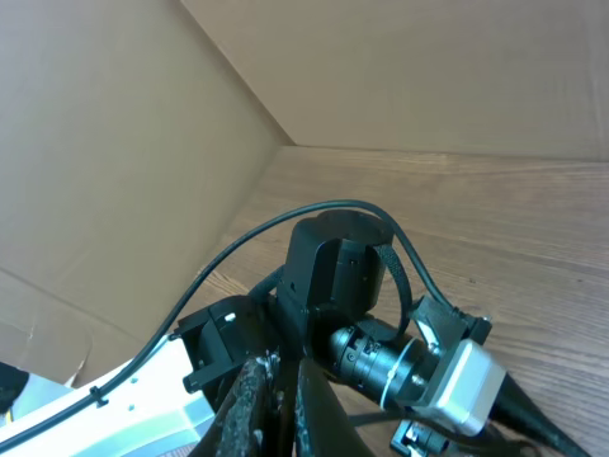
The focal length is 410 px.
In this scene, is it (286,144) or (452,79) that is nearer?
(452,79)

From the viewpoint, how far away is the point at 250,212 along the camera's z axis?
1.029 metres

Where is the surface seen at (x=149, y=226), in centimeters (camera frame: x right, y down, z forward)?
(-35.9, -0.4, 94.0)

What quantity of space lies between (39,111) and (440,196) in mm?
754

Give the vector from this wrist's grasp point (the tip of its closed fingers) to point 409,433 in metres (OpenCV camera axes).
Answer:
(0.067, 0.092, 0.160)

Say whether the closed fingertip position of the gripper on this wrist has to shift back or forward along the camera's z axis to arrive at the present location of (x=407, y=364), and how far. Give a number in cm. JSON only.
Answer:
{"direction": "forward", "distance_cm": 17.7}

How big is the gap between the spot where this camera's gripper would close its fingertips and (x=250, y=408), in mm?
28

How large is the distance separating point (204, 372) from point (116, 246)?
0.726 meters

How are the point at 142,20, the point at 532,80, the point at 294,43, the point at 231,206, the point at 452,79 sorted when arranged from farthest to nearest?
the point at 231,206
the point at 142,20
the point at 294,43
the point at 452,79
the point at 532,80

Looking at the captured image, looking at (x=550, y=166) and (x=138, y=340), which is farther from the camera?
(x=138, y=340)

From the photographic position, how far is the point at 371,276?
0.284 meters

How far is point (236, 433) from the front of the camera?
6.1 centimetres

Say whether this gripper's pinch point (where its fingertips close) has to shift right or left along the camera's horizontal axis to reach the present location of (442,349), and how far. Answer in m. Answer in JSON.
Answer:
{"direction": "right", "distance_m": 0.081}

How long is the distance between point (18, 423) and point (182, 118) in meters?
0.780

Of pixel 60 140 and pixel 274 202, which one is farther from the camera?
pixel 274 202

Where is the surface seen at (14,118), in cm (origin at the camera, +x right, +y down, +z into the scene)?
(-53.4, -20.2, 73.5)

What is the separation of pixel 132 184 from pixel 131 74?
23.3 cm

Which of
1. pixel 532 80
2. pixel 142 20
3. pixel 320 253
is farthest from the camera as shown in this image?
pixel 142 20

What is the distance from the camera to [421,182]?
0.749 metres

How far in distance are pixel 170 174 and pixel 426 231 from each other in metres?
0.592

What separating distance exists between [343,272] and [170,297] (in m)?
0.820

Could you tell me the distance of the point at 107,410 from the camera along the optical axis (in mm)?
264

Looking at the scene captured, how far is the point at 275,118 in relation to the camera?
3.346 feet

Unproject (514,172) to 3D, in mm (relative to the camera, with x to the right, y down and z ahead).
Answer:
(328, -88, 649)

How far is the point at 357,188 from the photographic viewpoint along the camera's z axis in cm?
84.4

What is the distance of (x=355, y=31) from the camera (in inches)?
24.38

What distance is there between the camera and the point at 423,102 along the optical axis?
26.52 inches
